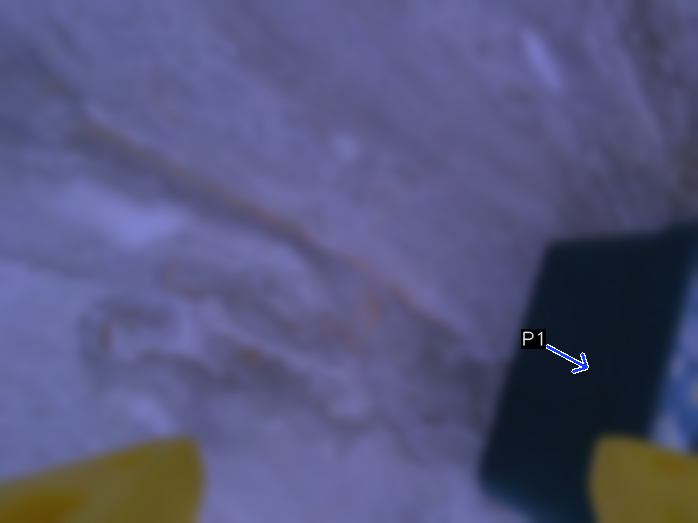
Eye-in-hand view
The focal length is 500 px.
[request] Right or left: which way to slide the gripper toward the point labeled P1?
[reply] Right.
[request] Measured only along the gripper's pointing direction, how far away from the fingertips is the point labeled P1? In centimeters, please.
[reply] 8.7 cm.
